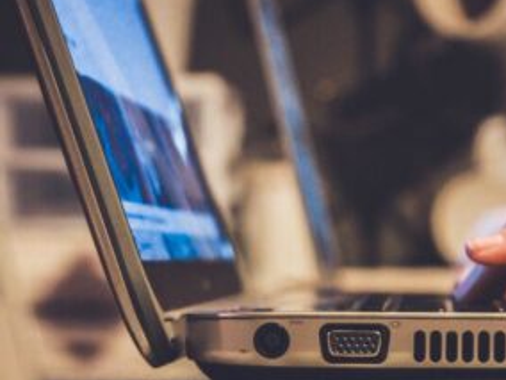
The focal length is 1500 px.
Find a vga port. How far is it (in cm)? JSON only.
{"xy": [355, 343], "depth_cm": 38.9}
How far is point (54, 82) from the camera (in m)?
0.38
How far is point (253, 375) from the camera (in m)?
0.39
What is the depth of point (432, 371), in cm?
39.0
